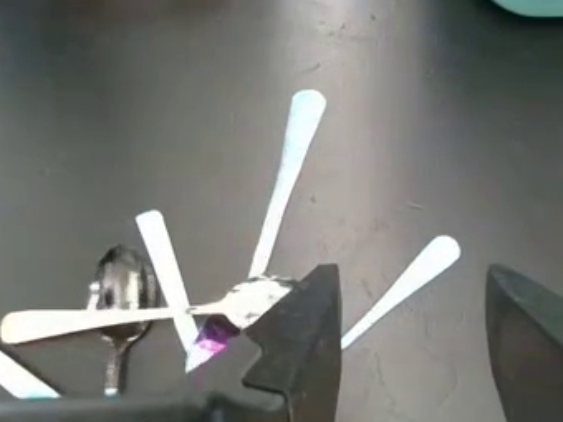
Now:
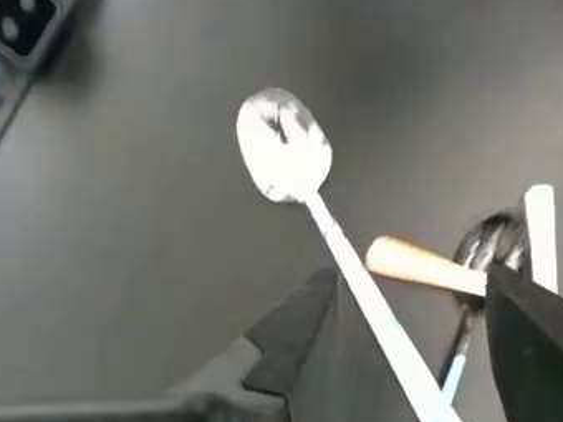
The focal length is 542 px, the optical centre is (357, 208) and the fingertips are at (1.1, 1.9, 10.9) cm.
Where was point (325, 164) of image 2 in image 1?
out of view
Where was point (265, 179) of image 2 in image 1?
out of view
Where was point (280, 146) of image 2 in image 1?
out of view
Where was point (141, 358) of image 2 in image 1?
out of view
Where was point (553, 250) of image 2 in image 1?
[174, 262]
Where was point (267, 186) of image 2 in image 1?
out of view
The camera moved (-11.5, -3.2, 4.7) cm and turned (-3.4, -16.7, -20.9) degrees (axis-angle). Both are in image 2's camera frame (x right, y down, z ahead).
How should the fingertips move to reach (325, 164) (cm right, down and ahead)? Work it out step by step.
Match in image 1: out of view, so can't triangulate
Estimated depth ~ 28.8 cm
Right of the camera = (x - centre x) * depth / focal length = (325 - 357) * 28.8 / 542 = -1.7 cm
Down from the camera = (y - centre y) * depth / focal length = (164 - 208) * 28.8 / 542 = -2.3 cm
From the fingertips = (right, down, depth) - fingertips = (-1.7, -2.3, 28.8) - (1.1, 1.9, 10.9) = (-2.8, -4.2, 17.9) cm
If I closed now, would that point be between the fingertips? no
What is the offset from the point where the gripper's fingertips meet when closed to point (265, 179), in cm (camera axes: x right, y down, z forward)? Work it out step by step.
Match in image 1: out of view, so can't triangulate
Estimated depth ~ 28.3 cm
Right of the camera = (x - centre x) * depth / focal length = (265 - 357) * 28.3 / 542 = -4.8 cm
Down from the camera = (y - centre y) * depth / focal length = (179 - 208) * 28.3 / 542 = -1.5 cm
From the fingertips = (right, down, depth) - fingertips = (-4.8, -1.5, 28.3) - (1.1, 1.9, 10.9) = (-5.9, -3.4, 17.4) cm
If I closed now, would that point be between the fingertips? no
